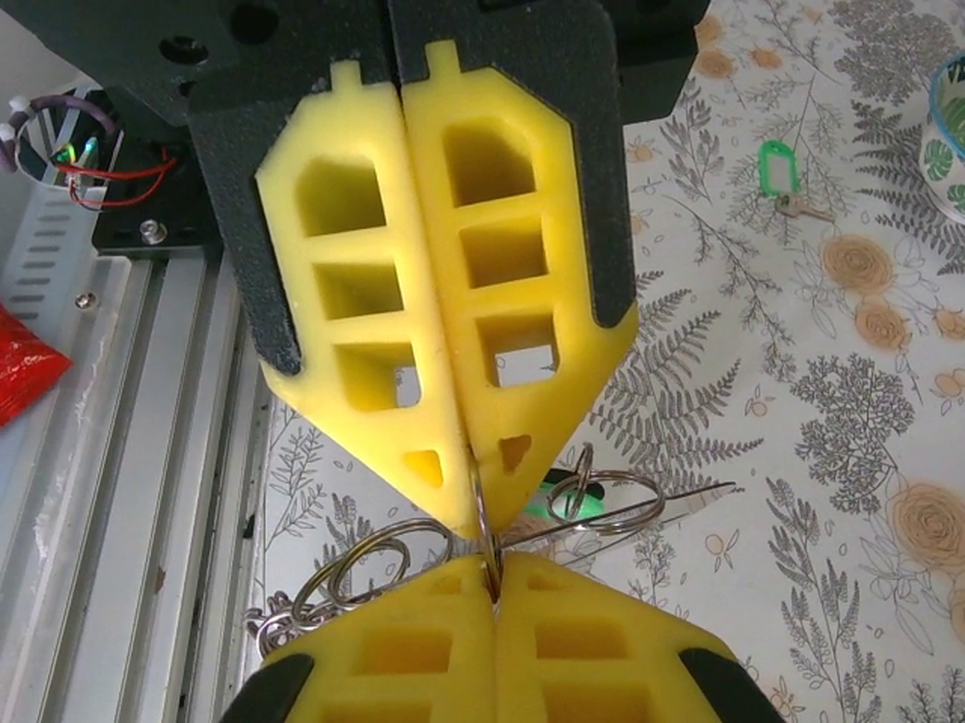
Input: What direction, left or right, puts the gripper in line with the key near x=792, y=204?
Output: right
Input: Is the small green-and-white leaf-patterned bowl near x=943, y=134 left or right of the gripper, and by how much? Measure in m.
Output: 0.240 meters right
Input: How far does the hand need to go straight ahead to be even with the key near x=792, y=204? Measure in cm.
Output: about 28.4 centimeters
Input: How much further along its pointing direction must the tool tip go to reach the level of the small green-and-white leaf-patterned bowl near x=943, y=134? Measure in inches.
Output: about 10.0 inches
